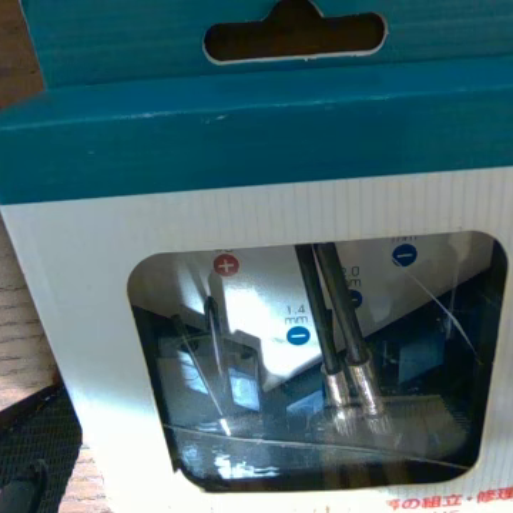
From the hand's current position, the blue-and-white screwdriver box near [428, 150] is to the right.
In the wrist camera image, the vertical offset of the blue-and-white screwdriver box near [428, 150] from the gripper's pointing line is 6.0 cm up.
